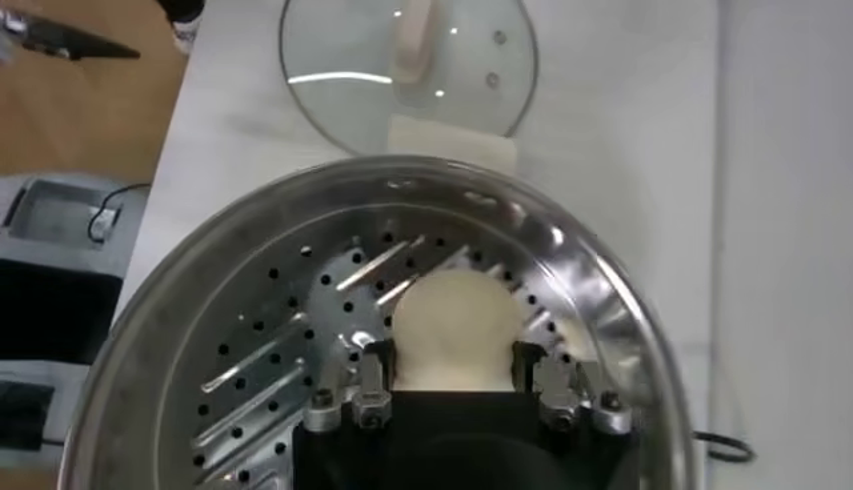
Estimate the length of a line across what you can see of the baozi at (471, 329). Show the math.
Real size ~ 6.7 cm
Endpoints: (392, 329), (521, 329)
Apparent size = 521 - 392 = 129 px
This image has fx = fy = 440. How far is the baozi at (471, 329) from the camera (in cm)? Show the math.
Distance = focal length * real size / apparent size = 440 * 6.7 / 129 = 22.9 cm
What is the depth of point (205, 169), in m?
0.435
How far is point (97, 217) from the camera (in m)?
0.898
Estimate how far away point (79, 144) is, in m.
1.143
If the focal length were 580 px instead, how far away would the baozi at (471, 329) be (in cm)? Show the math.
Distance = focal length * real size / apparent size = 580 * 6.7 / 129 = 30.1 cm
